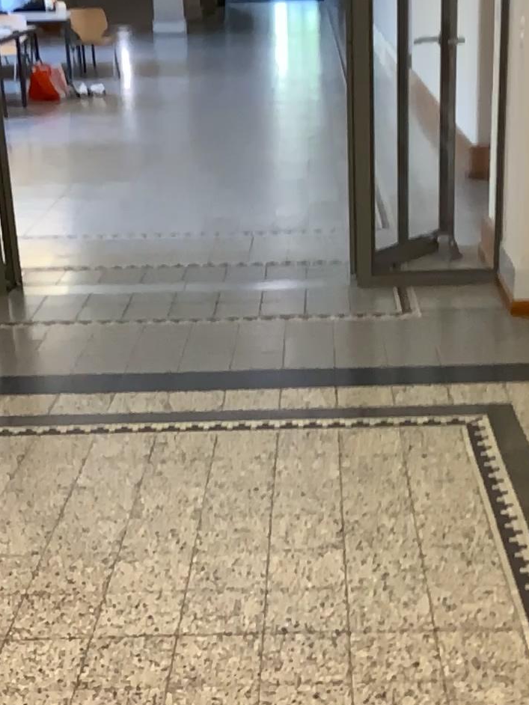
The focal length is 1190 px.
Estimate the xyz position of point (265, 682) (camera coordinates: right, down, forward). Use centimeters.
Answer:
(0, 72, 262)

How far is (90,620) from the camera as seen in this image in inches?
114

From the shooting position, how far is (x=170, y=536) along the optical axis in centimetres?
329

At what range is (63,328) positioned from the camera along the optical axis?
4.98m

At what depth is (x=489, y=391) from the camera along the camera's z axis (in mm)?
4242

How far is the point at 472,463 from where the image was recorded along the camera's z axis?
12.0 ft

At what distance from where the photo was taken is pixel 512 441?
3808mm

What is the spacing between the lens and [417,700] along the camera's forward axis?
8.32 feet

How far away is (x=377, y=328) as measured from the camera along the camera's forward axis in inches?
192

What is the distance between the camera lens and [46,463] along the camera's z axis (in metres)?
3.78
